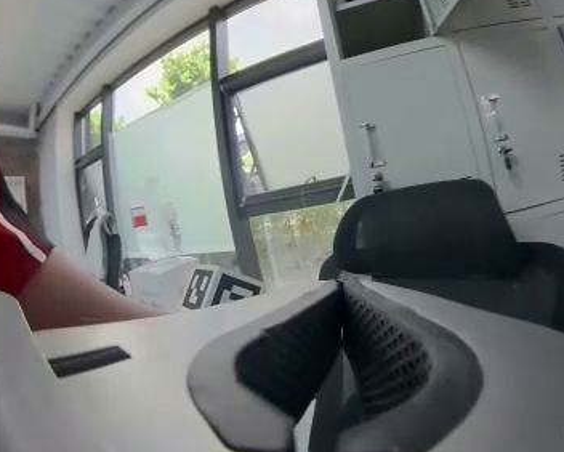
spatial distance the spot at pixel (271, 204) to the spot at pixel (329, 76) (cm) = 86
the spot at pixel (183, 186) depth value (cm) = 188
camera-to-spot at pixel (194, 218) distance (cm) = 187
measured depth of the spot at pixel (271, 204) (cm) = 150
depth to the spot at pixel (236, 137) (cm) = 159
sensor-to-spot at pixel (231, 127) distance (cm) = 157
the spot at pixel (231, 127) → the spot at pixel (191, 246) length (cm) = 96
d(the spot at pixel (183, 186), the spot at pixel (236, 137)) (cm) = 61
